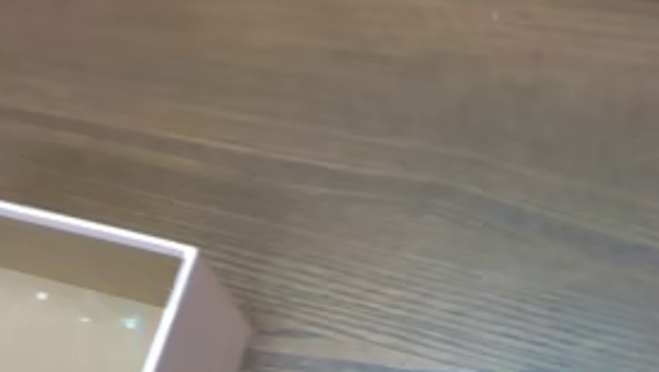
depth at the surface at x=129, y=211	45.9 cm
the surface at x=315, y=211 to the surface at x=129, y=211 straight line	11.0 cm
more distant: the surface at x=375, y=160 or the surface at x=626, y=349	The surface at x=375, y=160
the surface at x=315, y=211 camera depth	44.2 cm
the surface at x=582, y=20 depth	48.0 cm
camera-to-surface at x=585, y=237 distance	41.3 cm
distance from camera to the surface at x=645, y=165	42.9 cm
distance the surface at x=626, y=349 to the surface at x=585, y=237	6.3 cm
